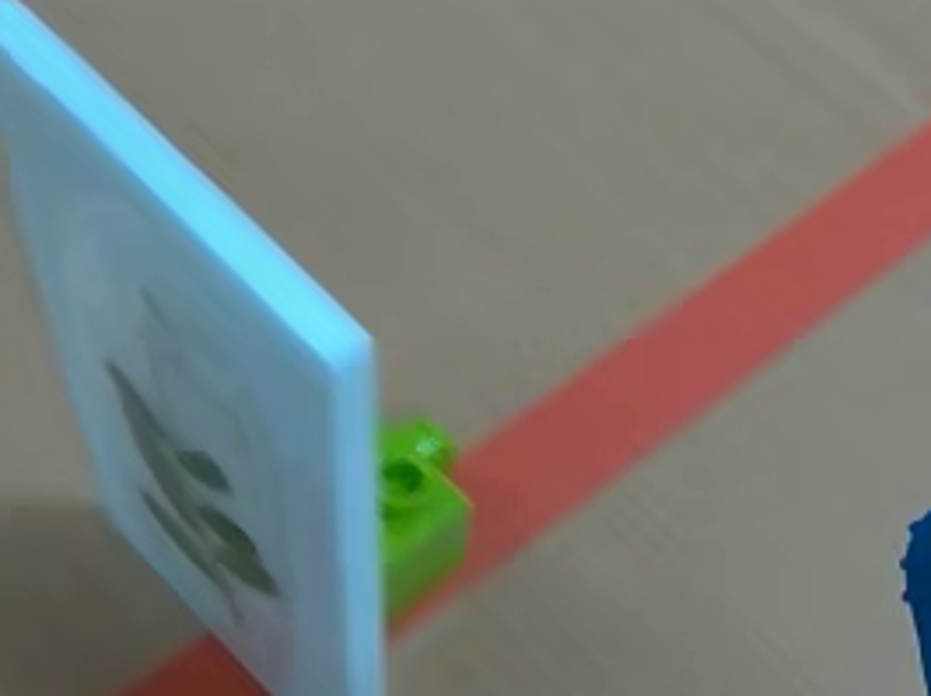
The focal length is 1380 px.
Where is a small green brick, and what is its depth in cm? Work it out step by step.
Location: (425, 508)
Opposite edges: (419, 420), (430, 587)
Apparent size = sqrt((430 - 419)**2 + (587 - 420)**2) = 167 px
Actual size ~ 2.7 cm
Distance = focal length * actual size / apparent size = 1380 * 2.7 / 167 = 22.3 cm
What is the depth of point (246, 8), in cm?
30.1
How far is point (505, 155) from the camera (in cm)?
27.9
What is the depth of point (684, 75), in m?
0.295
